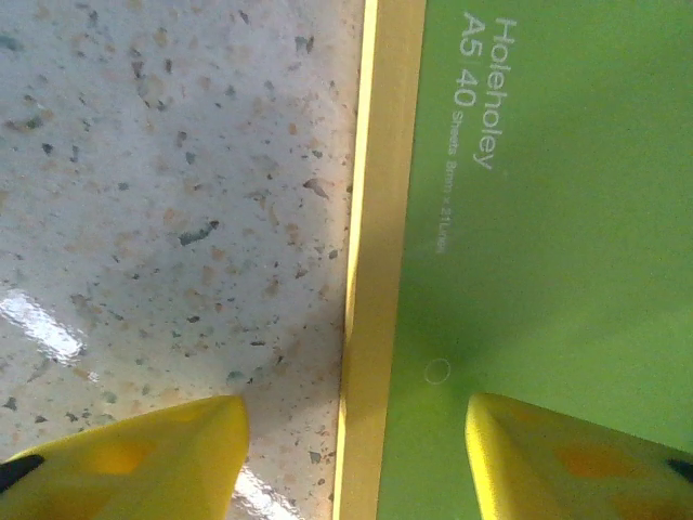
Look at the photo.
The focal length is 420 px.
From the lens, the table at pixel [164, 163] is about 76 mm away.
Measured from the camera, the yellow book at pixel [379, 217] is 84 mm away.
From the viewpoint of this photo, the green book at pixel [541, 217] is 94 mm away.
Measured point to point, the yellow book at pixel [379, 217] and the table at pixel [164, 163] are 41 mm apart.
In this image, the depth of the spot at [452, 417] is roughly 101 mm.
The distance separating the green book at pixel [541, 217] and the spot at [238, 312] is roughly 69 mm.
